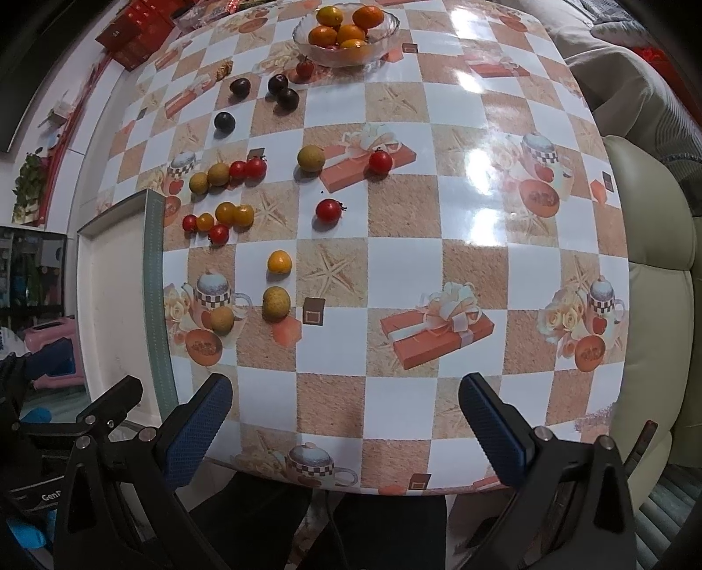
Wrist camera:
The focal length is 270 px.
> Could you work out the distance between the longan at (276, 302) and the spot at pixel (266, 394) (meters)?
0.101 m
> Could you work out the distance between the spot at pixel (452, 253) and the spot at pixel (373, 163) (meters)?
0.109 m
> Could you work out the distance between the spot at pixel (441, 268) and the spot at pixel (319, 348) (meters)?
0.133 m
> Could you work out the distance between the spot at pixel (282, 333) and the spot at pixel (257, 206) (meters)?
0.132 m
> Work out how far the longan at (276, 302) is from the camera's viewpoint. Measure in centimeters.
22.9 cm
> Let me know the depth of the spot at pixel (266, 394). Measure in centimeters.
25.6 cm
